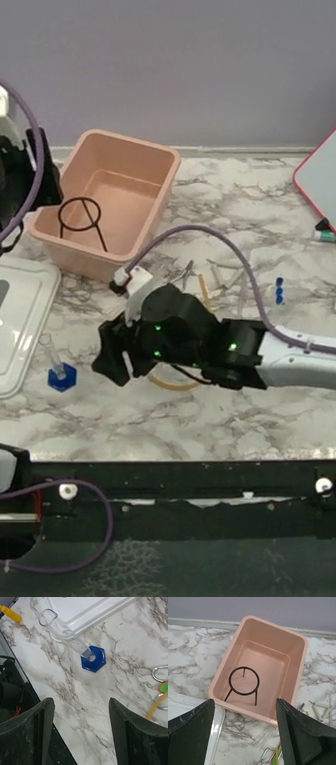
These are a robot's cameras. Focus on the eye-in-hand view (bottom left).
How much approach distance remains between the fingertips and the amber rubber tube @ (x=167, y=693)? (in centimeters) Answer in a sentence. The remaining forward travel before the fingers are even with the amber rubber tube @ (x=167, y=693) is 6.4 centimeters.
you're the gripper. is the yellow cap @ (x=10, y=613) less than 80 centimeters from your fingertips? Yes.
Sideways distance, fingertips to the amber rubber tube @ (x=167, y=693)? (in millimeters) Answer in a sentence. With respect to the gripper tips, the lateral displacement of the amber rubber tube @ (x=167, y=693) is 140 millimeters to the right.
